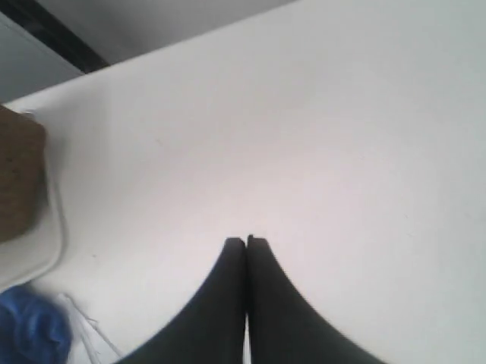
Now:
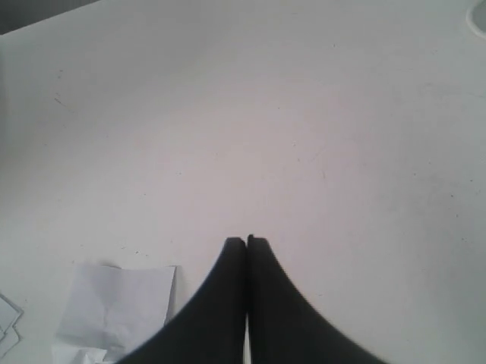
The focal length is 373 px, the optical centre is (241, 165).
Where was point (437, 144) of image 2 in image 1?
out of view
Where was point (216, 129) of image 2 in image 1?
[318, 187]
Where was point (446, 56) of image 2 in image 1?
out of view
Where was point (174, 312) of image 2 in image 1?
out of view
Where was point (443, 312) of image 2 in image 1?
out of view
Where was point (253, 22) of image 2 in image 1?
[366, 59]
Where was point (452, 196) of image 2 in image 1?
out of view
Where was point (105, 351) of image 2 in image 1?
out of view
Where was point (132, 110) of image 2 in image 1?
[230, 156]
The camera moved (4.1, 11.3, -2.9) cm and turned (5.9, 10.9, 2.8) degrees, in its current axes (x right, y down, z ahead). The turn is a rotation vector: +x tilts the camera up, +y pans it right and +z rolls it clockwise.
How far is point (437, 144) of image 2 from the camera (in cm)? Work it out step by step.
Same point in image 1: out of view, so can't triangulate
Estimated depth ≈ 41.3 cm
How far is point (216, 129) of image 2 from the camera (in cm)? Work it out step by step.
Same point in image 1: (318, 187)
Lens distortion: small
With the camera's turn undone = (318, 187) rotated by (-5.9, -10.9, -2.8) degrees = (248, 223)
Shift in y = 223 − 129 = 94 px
Pixels from centre = 223 − 165 = 58 px
Depth = (focal length × move down − pixels from centre × move ahead) ÷ shift = (373 × 11.3 − 58 × (-2.9)) ÷ 94 = (4214.9 − (-168.2)) ÷ 94 = 4383.1 ÷ 94 = 46.6 cm
